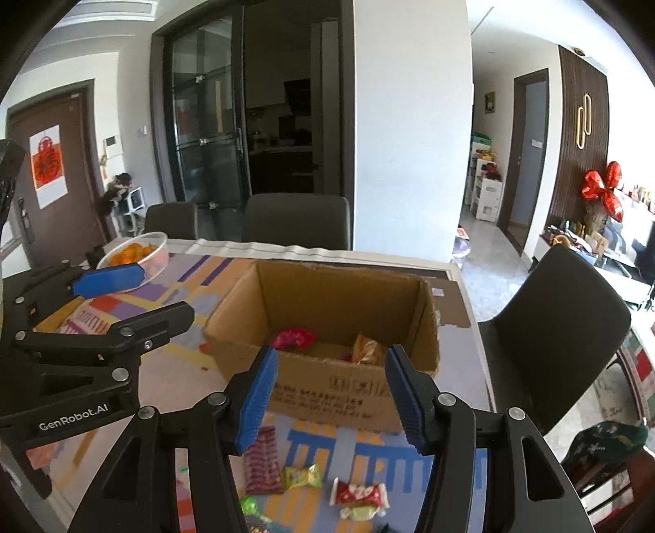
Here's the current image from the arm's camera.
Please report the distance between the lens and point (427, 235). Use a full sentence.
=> Point (427, 235) is at a depth of 136.8 cm.
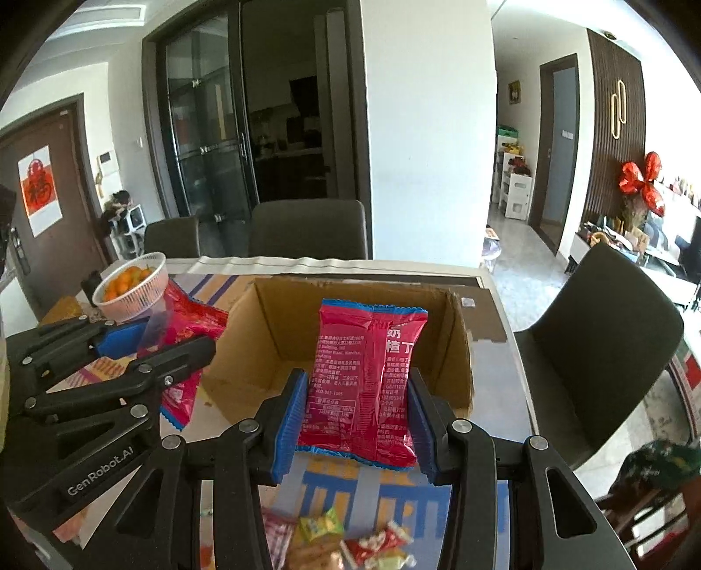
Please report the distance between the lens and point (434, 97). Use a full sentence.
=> Point (434, 97) is at a depth of 91.9 cm.
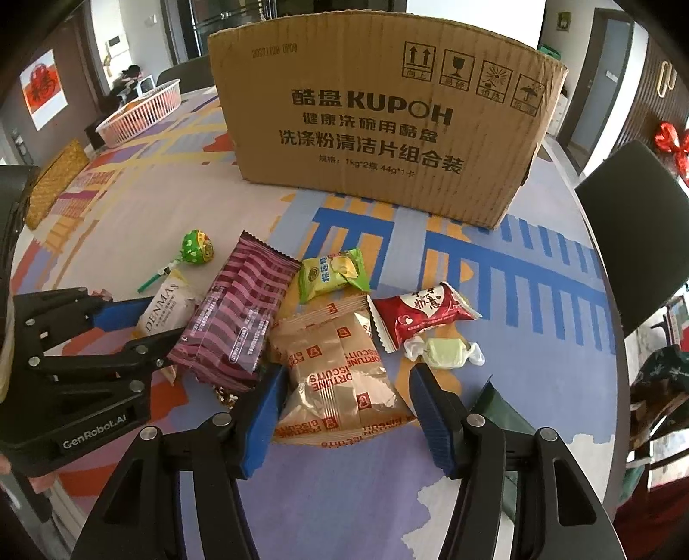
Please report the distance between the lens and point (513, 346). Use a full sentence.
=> Point (513, 346) is at a depth of 14.6 cm.
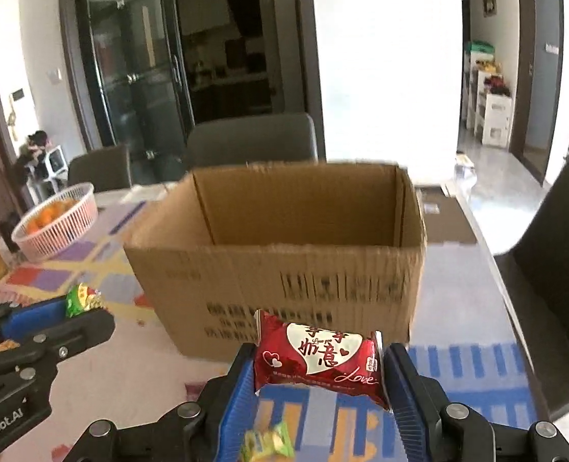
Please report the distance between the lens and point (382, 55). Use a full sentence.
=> Point (382, 55) is at a depth of 111.4 cm.
